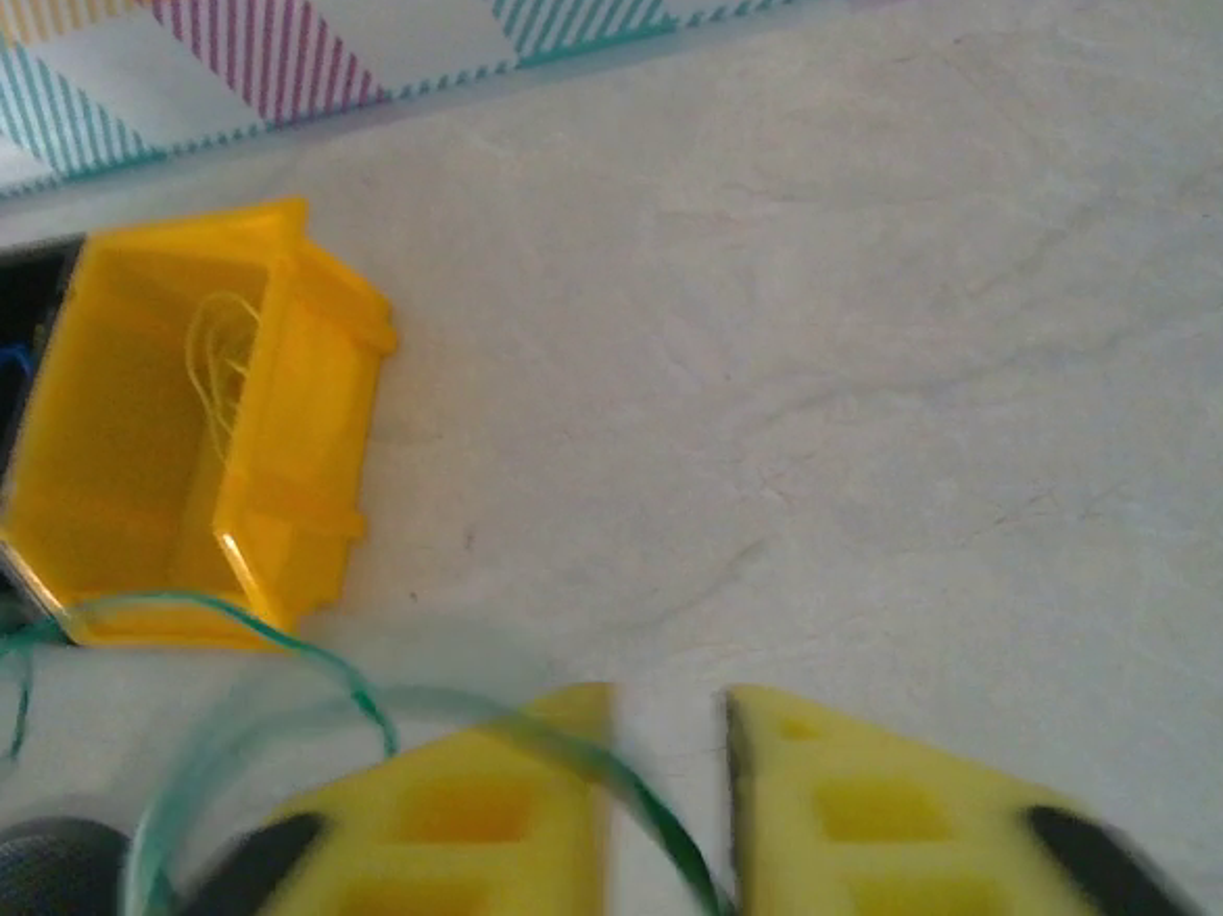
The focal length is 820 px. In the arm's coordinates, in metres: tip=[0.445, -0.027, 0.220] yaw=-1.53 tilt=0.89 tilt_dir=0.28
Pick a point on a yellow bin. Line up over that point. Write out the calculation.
Yellow bin: at (193, 445)
Going straight down, the gripper lands at: (841, 751)
Gap right in the picture ~ -0.301 m
Gap up in the picture ~ 0.142 m
Picture right, in the arm's axes = (cos(yaw), sin(yaw)) = (cos(-1.53), sin(-1.53)) = (0.041, -0.999)
Picture up, in the arm's axes = (-sin(yaw), cos(yaw)) = (0.999, 0.041)
Move = gap right * picture right + gap up * picture up = -0.301 * (0.041, -0.999) + 0.142 * (0.999, 0.041) = (0.130, 0.307) m
New position = tip + move = (0.445, -0.027) + (0.130, 0.307) = (0.575, 0.280) m
Length of the move = sqrt(0.130**2 + 0.307**2) = 0.333 m
Lined up before the move (within 0.02 m)? 0.333 >= 0.02, so no
